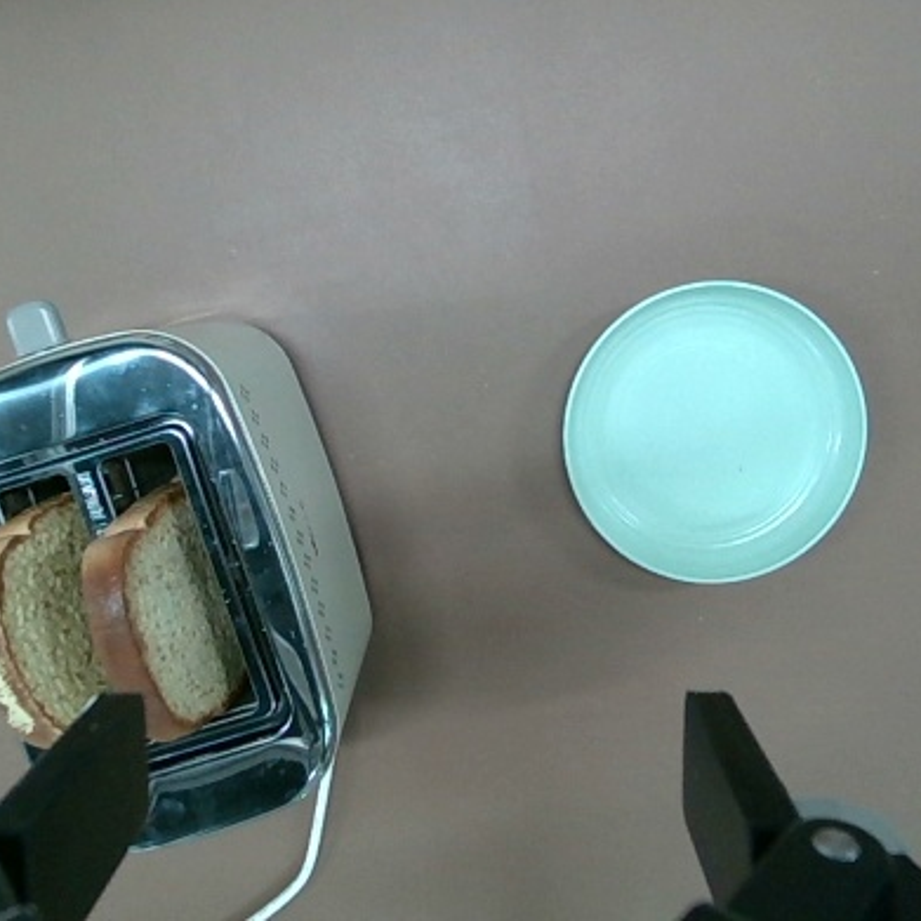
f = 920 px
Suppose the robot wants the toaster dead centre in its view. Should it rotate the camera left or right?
left
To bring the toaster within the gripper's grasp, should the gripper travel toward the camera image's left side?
yes
